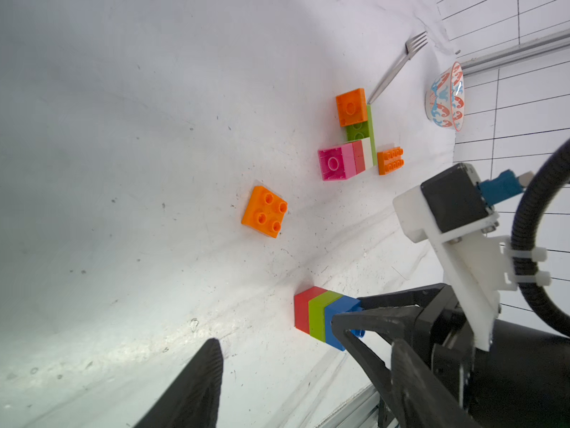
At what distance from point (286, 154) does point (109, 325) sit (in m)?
0.17

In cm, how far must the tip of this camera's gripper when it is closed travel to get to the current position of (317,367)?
20.9

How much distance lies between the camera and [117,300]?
0.14 meters

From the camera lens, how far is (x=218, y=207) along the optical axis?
0.18 metres

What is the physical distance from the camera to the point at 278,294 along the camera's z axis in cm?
22.5

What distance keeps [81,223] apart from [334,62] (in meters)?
0.26

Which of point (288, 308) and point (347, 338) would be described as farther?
point (288, 308)

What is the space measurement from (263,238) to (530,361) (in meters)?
0.18

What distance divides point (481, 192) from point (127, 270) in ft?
0.66

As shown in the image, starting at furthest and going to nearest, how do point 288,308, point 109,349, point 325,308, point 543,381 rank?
point 288,308 > point 325,308 > point 109,349 > point 543,381

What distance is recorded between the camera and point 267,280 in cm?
21.5

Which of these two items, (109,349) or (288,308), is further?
(288,308)

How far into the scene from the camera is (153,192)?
0.15m

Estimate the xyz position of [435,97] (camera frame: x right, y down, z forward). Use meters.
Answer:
(0.293, -0.211, 0.438)

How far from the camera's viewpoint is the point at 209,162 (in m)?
0.17

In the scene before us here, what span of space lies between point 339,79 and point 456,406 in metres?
0.29

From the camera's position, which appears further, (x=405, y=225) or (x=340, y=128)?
(x=340, y=128)

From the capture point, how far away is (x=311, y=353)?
26.0 centimetres

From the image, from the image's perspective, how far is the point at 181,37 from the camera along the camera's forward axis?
0.16m

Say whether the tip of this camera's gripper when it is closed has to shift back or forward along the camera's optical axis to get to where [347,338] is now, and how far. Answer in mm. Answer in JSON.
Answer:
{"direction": "forward", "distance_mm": 91}

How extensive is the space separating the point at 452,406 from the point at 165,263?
15.7 centimetres

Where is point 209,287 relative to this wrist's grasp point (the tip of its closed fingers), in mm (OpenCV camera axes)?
(-64, -1, 85)

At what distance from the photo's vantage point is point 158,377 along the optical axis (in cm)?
16.0

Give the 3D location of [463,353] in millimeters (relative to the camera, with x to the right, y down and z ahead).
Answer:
(86, 63, 107)

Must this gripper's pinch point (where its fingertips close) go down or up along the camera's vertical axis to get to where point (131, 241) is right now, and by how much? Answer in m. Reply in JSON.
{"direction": "up", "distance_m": 0.036}

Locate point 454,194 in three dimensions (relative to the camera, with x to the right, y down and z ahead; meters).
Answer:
(0.093, -0.010, 0.123)

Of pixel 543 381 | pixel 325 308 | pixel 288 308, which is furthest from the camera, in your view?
pixel 288 308
